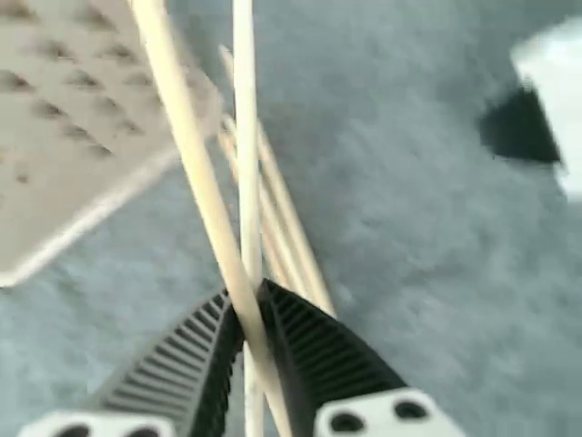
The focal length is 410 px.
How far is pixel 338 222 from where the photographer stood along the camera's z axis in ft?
0.599

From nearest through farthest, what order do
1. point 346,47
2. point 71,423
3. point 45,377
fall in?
point 71,423 < point 45,377 < point 346,47

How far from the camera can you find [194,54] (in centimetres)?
21.3

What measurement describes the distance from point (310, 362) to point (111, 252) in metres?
0.135

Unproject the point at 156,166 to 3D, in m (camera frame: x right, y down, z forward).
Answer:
(-0.064, -0.026, 0.198)

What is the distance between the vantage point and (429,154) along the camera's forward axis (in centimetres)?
18.6

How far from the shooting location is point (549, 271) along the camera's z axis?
167mm

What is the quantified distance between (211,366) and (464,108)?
16.3cm

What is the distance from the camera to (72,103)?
0.470 feet

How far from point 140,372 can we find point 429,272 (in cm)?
12.6

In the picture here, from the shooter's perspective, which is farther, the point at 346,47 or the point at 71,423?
the point at 346,47

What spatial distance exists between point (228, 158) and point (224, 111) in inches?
1.01

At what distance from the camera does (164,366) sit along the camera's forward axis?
8.7 cm

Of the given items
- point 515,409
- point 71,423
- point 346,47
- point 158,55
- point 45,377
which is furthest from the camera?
point 346,47

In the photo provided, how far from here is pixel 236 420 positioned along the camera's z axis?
0.164m

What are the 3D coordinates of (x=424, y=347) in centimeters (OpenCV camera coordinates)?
(5.4, 5.1, 16.5)

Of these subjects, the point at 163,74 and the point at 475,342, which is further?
the point at 475,342

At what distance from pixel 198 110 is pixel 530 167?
15.2 centimetres

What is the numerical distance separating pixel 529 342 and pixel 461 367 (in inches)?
1.12

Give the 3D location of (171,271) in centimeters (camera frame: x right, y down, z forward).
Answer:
(-5.3, 2.3, 18.5)

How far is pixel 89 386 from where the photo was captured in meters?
0.176

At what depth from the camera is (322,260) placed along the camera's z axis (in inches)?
7.03

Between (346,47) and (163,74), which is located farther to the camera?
(346,47)
